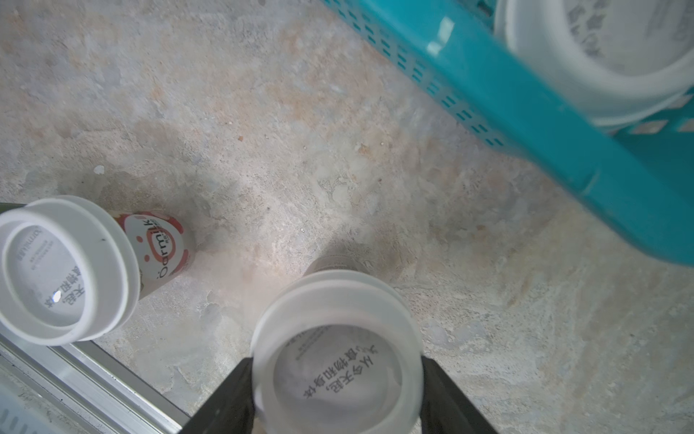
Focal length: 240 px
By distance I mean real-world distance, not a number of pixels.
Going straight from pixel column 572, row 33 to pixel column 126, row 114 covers 0.257 meters.
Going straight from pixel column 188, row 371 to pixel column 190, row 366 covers 0.005 meters.
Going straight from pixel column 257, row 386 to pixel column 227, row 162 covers 0.146 meters.
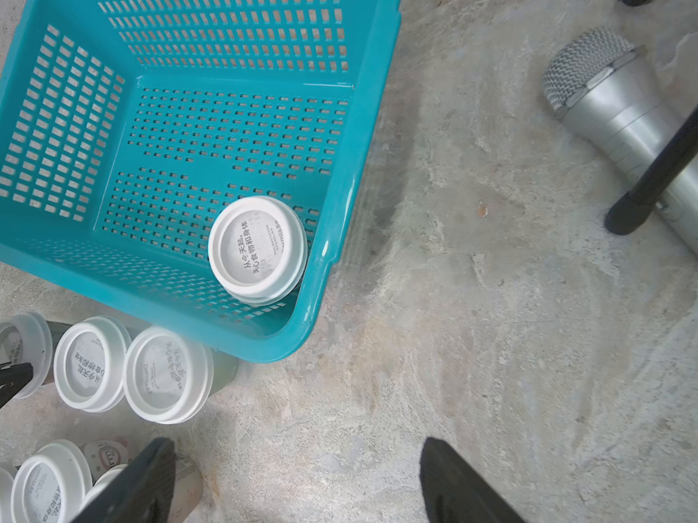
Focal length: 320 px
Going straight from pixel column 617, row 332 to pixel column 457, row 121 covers 0.181 meters.
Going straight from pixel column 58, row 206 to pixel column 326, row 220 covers 0.321 meters.
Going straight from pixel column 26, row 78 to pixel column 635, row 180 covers 0.497 meters.
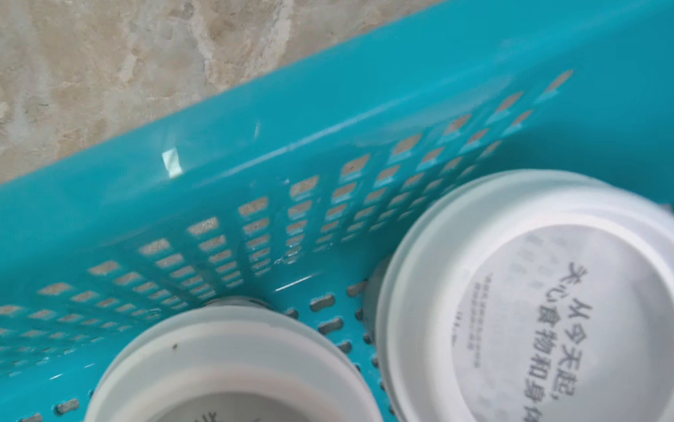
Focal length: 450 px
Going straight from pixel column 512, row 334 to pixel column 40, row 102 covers 0.169 meters.
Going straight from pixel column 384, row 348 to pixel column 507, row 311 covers 0.026 meters.
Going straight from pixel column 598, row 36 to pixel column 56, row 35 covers 0.168 meters.
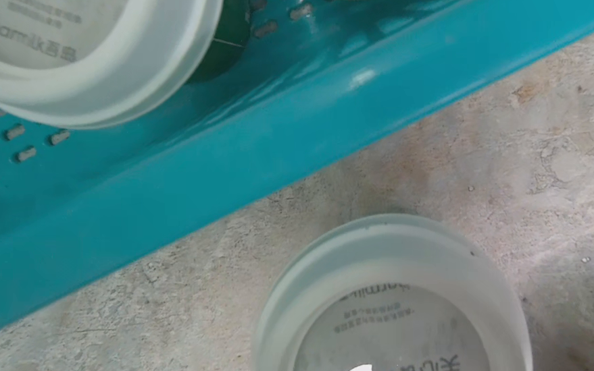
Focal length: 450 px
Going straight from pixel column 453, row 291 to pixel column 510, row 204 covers 0.077 meters.
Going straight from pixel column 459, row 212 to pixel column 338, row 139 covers 0.108 meters.
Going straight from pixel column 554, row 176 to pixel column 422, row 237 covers 0.088 meters.
